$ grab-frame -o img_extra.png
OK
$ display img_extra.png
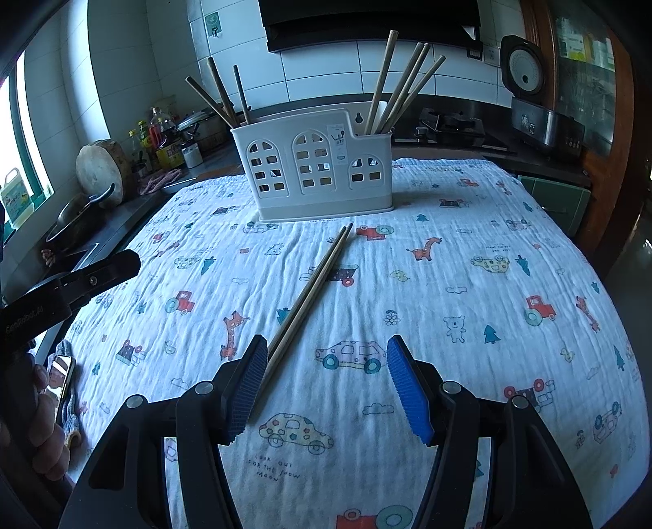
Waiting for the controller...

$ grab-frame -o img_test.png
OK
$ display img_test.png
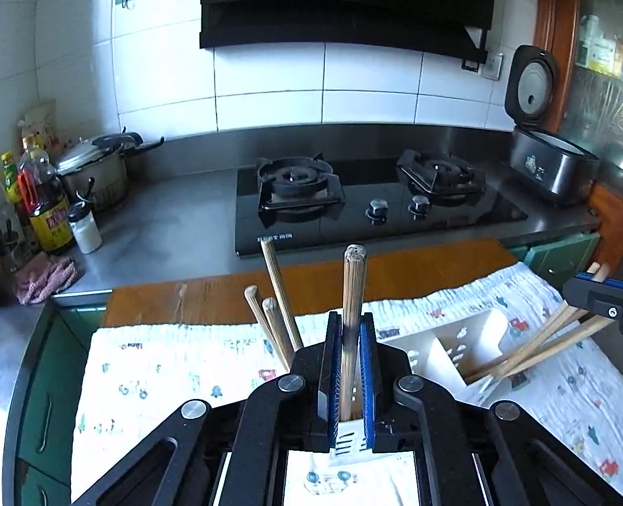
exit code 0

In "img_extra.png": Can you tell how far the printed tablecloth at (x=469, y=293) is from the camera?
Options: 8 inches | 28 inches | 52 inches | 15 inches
8 inches
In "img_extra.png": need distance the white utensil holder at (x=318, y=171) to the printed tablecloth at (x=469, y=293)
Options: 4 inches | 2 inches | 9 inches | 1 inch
9 inches
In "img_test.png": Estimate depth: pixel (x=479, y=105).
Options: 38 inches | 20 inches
38 inches
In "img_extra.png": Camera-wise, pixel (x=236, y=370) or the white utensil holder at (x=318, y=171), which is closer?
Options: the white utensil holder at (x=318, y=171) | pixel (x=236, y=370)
pixel (x=236, y=370)
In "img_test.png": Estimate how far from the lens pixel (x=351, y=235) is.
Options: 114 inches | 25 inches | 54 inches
25 inches
